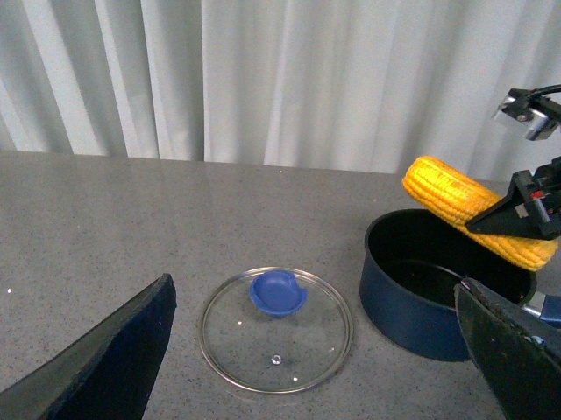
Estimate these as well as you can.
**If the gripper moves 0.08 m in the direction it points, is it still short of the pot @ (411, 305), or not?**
yes

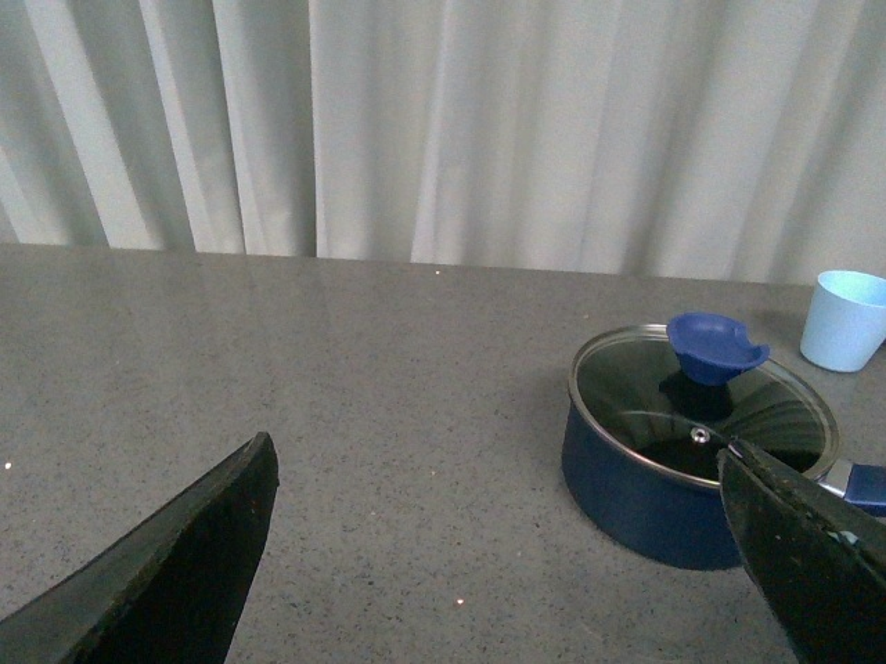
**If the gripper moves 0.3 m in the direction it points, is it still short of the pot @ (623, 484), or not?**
no

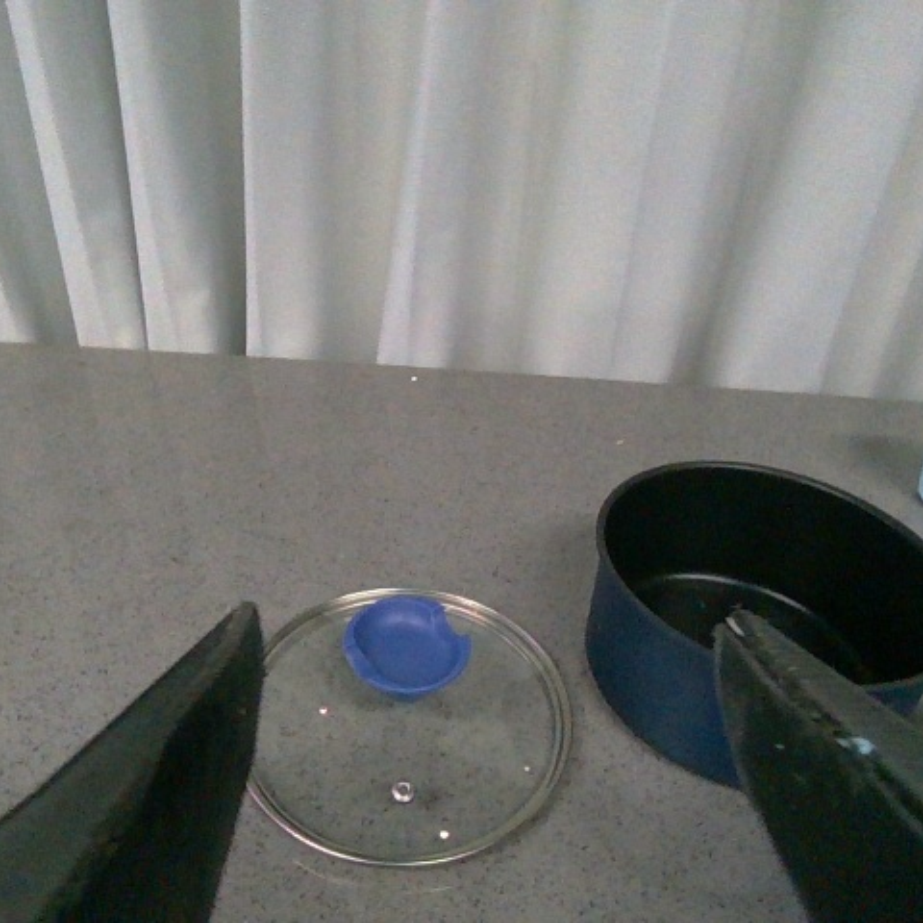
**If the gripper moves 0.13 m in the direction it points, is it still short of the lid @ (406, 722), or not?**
yes

